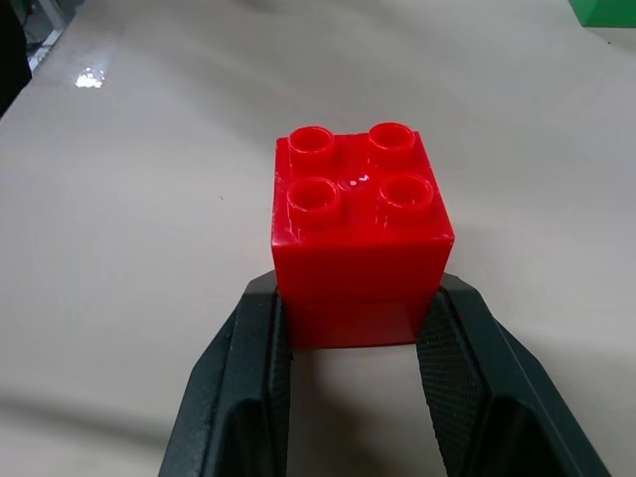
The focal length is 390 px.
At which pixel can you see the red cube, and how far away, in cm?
[358,239], 6.7 cm

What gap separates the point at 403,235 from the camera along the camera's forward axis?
0.221ft

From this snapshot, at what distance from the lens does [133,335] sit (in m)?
0.095

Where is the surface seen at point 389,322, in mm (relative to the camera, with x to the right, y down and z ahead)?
(16, 17, 81)

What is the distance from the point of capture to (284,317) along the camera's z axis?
0.253 feet

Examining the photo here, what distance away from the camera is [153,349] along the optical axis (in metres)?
0.093

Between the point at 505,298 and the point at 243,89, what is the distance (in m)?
0.117

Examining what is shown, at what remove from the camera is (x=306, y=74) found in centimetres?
15.5

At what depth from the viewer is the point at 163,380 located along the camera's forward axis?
8.9 centimetres

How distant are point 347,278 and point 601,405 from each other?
2.57 inches

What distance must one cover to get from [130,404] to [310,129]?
0.236 ft

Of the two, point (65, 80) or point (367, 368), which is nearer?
point (367, 368)

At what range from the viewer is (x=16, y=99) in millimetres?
152

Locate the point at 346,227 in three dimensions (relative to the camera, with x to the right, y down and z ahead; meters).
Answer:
(0.006, -0.002, 0.069)

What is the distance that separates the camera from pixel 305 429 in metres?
0.082

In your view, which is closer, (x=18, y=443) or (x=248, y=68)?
(x=18, y=443)

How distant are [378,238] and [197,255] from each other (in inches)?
2.34
